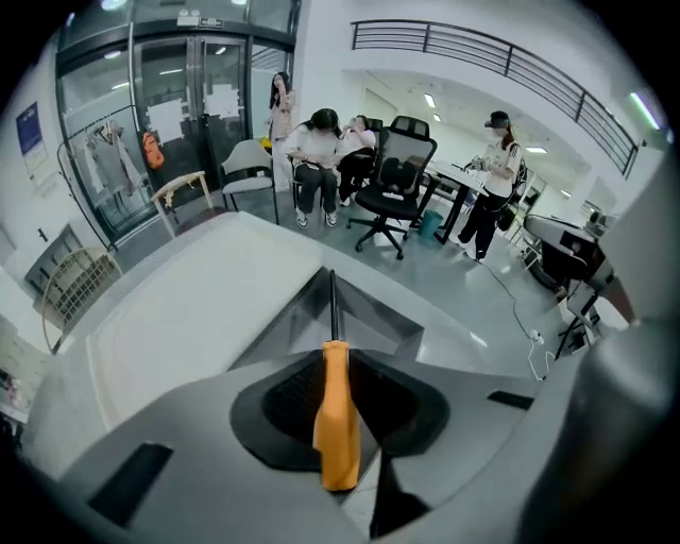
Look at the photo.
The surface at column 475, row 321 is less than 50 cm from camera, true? No
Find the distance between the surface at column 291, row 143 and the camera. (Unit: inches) About 43.6 in.
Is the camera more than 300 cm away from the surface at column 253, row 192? No
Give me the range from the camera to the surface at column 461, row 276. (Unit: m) 1.330 m from the camera.
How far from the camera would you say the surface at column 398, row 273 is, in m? Approximately 1.261 m.
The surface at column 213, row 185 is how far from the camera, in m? 2.000 m from the camera.
